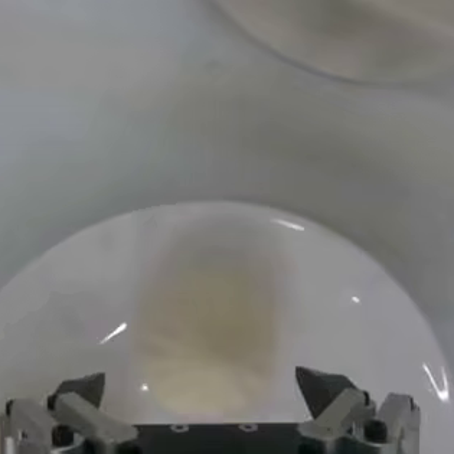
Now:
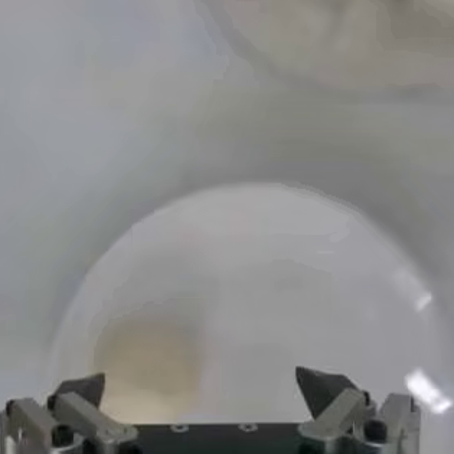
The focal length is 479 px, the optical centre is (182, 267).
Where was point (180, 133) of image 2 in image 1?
[119, 124]
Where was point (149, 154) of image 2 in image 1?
[73, 152]
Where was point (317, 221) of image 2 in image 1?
[301, 253]
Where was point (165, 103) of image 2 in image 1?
[98, 81]
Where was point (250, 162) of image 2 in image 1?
[213, 167]
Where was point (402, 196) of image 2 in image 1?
[410, 220]
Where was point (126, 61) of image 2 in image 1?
[45, 19]
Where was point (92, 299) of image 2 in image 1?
out of view
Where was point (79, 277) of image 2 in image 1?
out of view
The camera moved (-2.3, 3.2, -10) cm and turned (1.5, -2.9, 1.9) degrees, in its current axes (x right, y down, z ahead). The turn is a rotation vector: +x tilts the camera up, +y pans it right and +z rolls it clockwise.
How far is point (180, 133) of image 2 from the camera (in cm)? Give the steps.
Match in image 1: (119, 124)
Lens distortion: small
With the camera's turn undone = (119, 124) rotated by (-1.5, 2.9, -1.9) degrees = (139, 140)
Parallax in x = 139 - 180 = -41 px
Pixels from centre = 139 - 182 = -43 px
Depth = (focal length * move right - pixels from centre * move ahead) / parallax = (479 * (-2.3) - (-43) * (-10)) / (-41) = (-1101.7 - 430) / (-41) = -1531.7 / (-41) = 37.4 cm
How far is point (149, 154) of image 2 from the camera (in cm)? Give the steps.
Match in image 1: (73, 152)
Lens distortion: small
With the camera's turn undone = (73, 152) rotated by (-1.5, 2.9, -1.9) degrees = (95, 170)
Parallax in x = 95 - 149 = -54 px
Pixels from centre = 95 - 182 = -87 px
Depth = (focal length * move right - pixels from centre * move ahead) / parallax = (479 * (-2.3) - (-87) * (-10)) / (-54) = (-1101.7 - 870) / (-54) = -1971.7 / (-54) = 36.5 cm
